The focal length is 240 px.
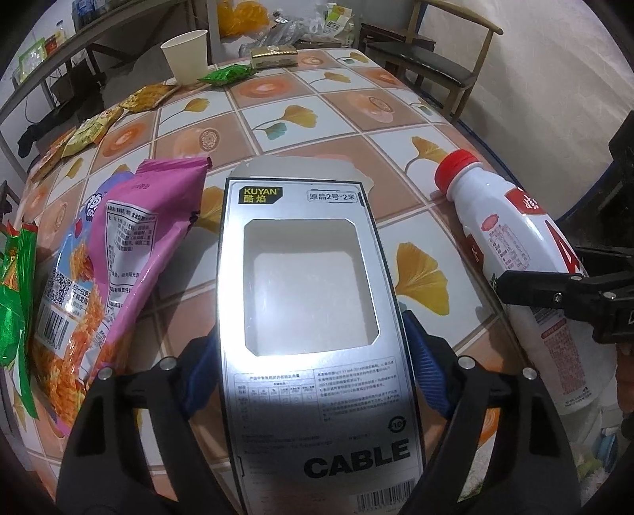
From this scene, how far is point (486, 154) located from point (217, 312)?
147.9 centimetres

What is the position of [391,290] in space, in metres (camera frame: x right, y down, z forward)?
(0.034, 0.018, 0.110)

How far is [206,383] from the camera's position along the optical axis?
75mm

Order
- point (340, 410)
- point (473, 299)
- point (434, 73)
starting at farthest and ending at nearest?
point (434, 73) > point (473, 299) > point (340, 410)

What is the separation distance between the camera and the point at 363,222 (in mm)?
128

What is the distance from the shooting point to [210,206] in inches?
6.32

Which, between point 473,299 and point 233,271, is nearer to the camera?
point 233,271

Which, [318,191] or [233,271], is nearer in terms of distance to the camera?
[233,271]

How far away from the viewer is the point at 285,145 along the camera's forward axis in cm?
19.6

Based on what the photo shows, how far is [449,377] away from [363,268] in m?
0.06

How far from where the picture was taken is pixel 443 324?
0.13 meters

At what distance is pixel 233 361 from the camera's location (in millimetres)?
85

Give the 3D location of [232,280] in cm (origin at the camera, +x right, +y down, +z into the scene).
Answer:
(-3.8, 1.2, 10.1)

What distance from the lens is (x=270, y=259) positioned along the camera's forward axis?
11.0 cm

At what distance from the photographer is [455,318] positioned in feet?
0.42

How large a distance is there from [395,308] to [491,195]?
98 mm

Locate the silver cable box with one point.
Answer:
(309, 301)

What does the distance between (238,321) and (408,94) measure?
362mm
